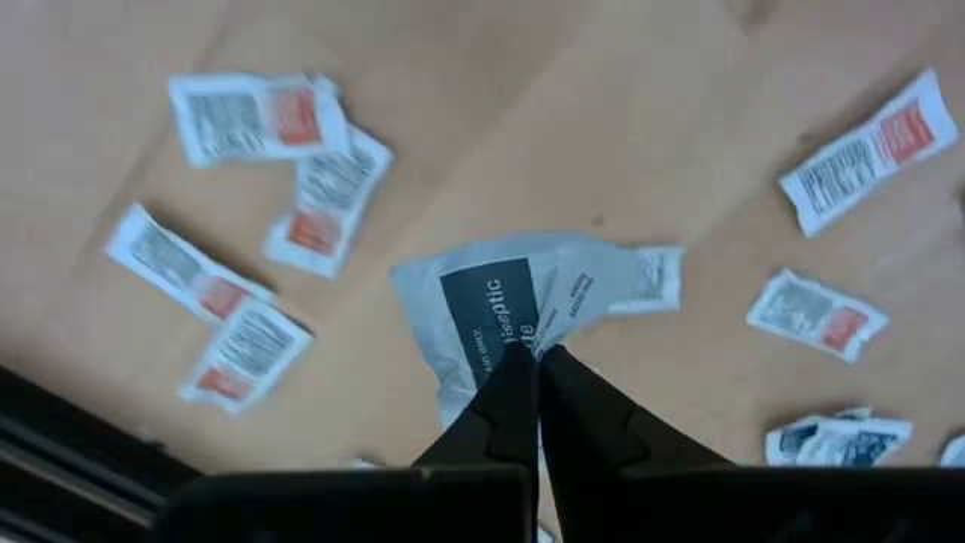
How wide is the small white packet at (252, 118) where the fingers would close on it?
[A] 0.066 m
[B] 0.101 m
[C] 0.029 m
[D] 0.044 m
[C] 0.029 m
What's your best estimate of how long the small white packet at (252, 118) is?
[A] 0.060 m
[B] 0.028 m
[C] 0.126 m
[A] 0.060 m
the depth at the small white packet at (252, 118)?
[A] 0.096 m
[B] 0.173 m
[B] 0.173 m
